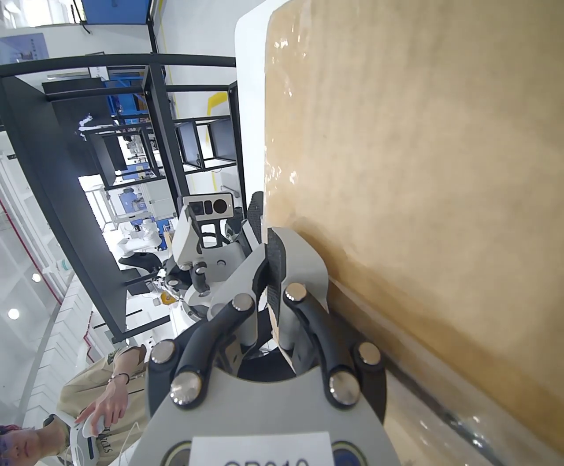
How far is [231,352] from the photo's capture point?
76 mm

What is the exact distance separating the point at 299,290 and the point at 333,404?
0.035 meters

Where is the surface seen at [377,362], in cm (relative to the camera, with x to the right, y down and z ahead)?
(3.1, 4.1, 6.3)

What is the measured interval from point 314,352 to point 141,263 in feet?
5.160

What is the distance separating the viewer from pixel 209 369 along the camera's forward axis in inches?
2.43

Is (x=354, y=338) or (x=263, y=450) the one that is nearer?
(x=263, y=450)

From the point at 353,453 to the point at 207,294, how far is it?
176 mm

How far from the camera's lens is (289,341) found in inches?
3.37

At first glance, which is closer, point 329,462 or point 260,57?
point 329,462

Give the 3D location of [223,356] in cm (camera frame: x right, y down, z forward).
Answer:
(-1.8, 4.4, 7.2)

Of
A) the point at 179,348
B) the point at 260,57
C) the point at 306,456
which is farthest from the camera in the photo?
the point at 260,57

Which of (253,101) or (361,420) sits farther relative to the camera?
(253,101)

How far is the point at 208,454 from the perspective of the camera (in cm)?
4.9

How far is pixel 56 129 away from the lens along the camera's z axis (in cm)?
61.6

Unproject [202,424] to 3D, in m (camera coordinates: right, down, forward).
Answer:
(-0.019, 0.051, 0.053)

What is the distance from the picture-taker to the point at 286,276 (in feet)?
0.295

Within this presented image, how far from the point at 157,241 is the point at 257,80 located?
4.267 feet

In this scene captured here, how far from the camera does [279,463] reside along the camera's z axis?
4.8 centimetres

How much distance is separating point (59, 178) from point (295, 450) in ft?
2.663

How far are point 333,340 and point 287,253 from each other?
0.134ft

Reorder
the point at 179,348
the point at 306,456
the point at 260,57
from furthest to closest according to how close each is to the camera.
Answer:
1. the point at 260,57
2. the point at 179,348
3. the point at 306,456

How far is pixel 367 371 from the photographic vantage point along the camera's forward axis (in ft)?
0.202

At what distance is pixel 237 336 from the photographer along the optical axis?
7.6 centimetres
